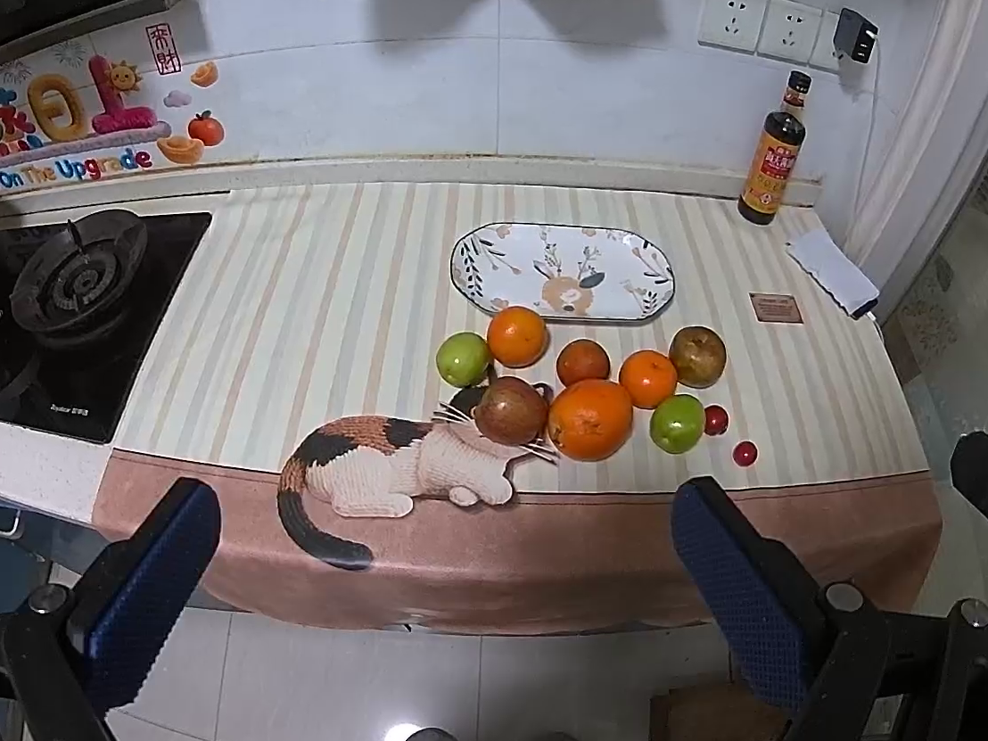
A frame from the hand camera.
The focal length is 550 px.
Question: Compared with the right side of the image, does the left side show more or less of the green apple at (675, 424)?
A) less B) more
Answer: A

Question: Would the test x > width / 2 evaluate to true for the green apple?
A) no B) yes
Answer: B

